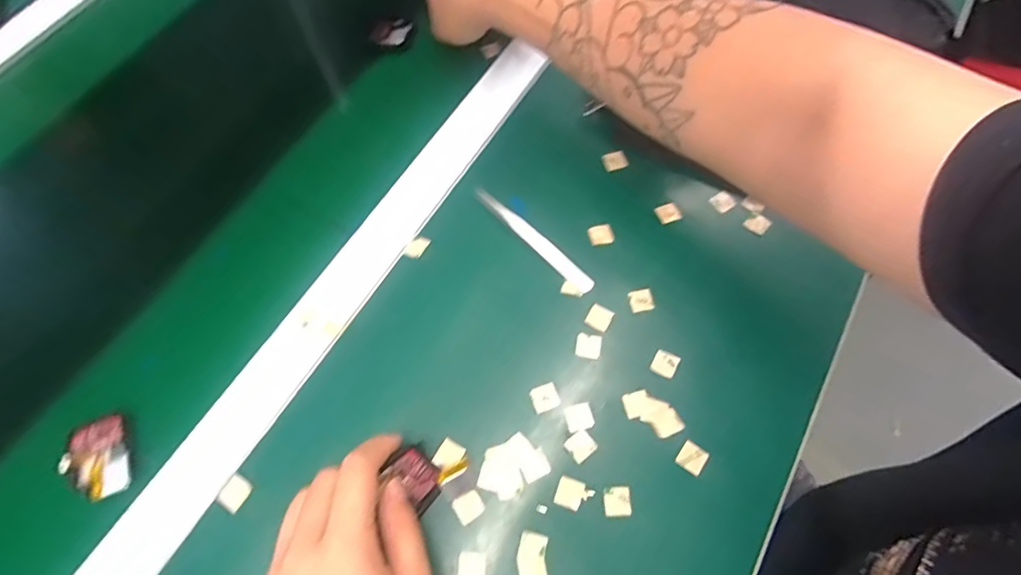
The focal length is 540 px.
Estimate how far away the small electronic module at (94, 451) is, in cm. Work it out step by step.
Opposite edges: (97, 418), (97, 501)
Physical span across the view ~ 5.2 cm
Span in the image = 501 - 418 = 83 px
Depth = focal length * physical span / span in the image = 540 * 5.2 / 83 = 33.8 cm
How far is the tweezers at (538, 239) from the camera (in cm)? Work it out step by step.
Opposite edges: (479, 188), (590, 290)
Physical span across the view ~ 11.1 cm
Span in the image = sqrt((590 - 479)**2 + (290 - 188)**2) = 151 px
Depth = focal length * physical span / span in the image = 540 * 11.1 / 151 = 39.7 cm
